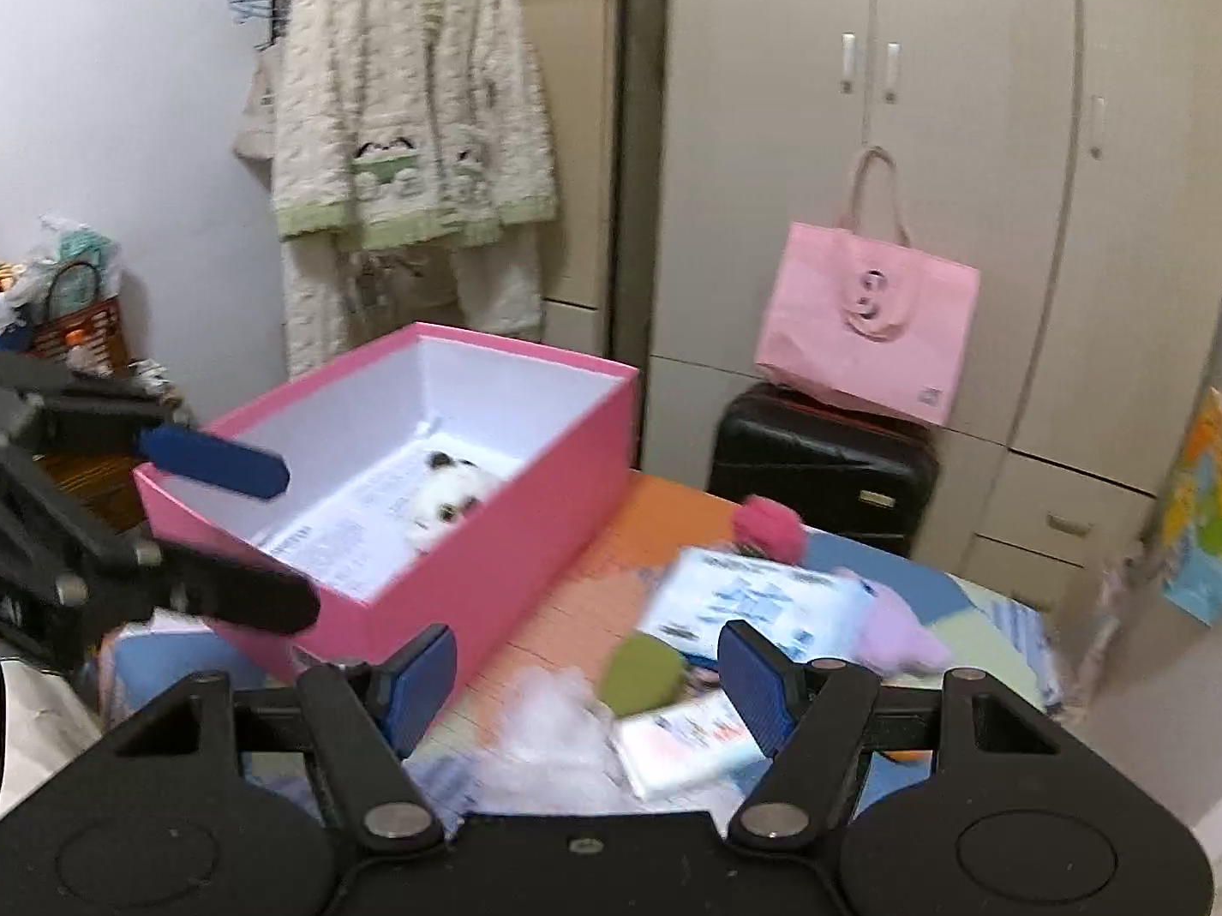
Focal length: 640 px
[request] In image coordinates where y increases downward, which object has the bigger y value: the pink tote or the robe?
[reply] the pink tote
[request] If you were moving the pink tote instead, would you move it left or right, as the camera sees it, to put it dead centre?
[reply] left
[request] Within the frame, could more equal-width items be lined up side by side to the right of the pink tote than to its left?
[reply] no
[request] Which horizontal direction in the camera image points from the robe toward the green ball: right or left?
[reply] right
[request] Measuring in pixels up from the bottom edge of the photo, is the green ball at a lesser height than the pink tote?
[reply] yes
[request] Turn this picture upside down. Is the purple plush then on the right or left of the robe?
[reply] left
